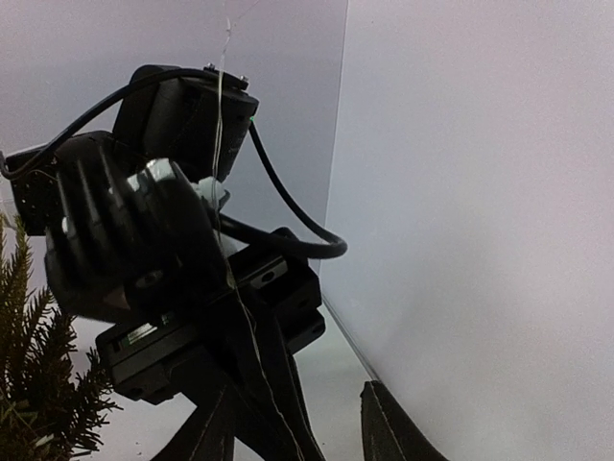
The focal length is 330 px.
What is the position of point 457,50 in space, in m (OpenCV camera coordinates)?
(0.184, -0.212, 0.319)

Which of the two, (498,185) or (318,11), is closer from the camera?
(498,185)

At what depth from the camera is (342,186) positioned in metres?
0.626

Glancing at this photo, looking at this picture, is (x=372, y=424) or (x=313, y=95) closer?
(x=372, y=424)

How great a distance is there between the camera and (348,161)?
1.950 ft

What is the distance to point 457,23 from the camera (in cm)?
30.8

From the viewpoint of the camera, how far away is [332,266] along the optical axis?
693 millimetres

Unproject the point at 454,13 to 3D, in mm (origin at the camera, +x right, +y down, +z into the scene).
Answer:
(185, -260, 307)

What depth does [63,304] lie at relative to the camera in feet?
0.177

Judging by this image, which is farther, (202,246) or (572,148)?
(572,148)

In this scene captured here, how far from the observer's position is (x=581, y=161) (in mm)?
201

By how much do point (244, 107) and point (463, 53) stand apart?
0.988 feet

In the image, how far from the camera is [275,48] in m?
0.523

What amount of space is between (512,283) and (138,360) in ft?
1.059

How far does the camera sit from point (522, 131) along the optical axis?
0.256 meters

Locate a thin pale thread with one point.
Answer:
(220, 100)

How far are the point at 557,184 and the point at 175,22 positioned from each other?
1.895ft

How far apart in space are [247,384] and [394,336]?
42.5cm
